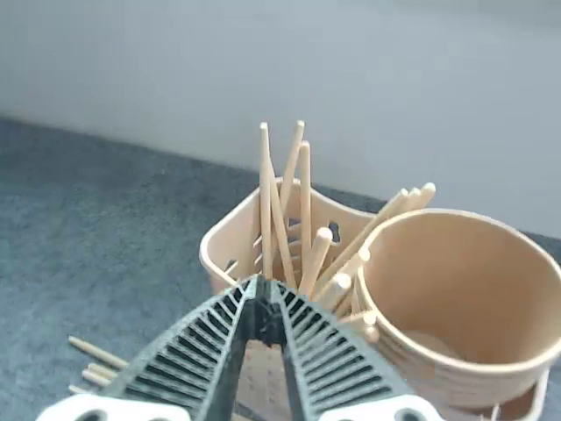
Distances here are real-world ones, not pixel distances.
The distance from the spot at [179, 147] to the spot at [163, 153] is 21 mm.
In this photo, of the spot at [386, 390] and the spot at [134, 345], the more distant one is the spot at [134, 345].
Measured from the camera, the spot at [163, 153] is 492 mm away.
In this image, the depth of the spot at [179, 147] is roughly 492 mm.
